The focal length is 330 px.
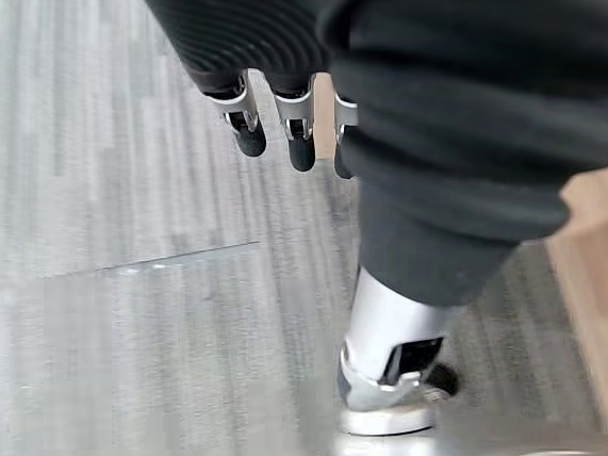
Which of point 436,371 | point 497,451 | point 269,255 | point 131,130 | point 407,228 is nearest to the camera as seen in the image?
point 407,228

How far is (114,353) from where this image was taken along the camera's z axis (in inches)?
24.77

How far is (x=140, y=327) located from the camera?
63.6 cm

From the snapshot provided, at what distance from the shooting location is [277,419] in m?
0.564

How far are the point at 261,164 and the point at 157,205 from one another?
0.225 metres

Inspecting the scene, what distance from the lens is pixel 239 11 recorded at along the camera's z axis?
0.230 feet

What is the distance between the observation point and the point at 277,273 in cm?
62.9

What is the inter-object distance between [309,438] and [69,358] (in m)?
0.467

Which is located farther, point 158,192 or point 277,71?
point 158,192

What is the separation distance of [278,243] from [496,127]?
598mm

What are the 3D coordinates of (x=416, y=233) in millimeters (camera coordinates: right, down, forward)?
(24, 1, 71)

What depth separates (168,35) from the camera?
0.087 m

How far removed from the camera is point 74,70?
809 mm

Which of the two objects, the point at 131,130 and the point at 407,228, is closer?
the point at 407,228

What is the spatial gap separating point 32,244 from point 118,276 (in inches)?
7.97

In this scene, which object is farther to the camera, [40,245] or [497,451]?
[40,245]

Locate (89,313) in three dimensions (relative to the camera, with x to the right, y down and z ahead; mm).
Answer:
(-405, 165, 655)

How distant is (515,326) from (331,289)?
326mm

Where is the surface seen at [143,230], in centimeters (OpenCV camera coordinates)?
(-31.7, 0.7, 68.5)

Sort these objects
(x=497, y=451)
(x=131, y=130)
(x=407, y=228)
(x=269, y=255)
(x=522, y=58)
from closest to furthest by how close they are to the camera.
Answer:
(x=522, y=58), (x=407, y=228), (x=497, y=451), (x=269, y=255), (x=131, y=130)

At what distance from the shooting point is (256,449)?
556 mm

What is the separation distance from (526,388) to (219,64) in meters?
0.662

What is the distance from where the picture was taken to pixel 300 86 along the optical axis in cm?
13.1
